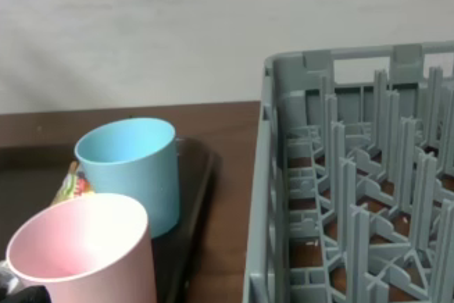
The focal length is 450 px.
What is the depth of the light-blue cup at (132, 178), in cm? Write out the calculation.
Actual span ≈ 6.5 cm
Edges: (90, 181), (177, 175)
Span in pixels = √((177 - 90)² + (181 - 175)²) = 87 px
Depth = focal length × actual span / span in pixels = 450 × 6.5 / 87 = 33.6 cm
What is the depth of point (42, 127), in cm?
59.7
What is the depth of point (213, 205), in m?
0.421
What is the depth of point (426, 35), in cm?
57.2
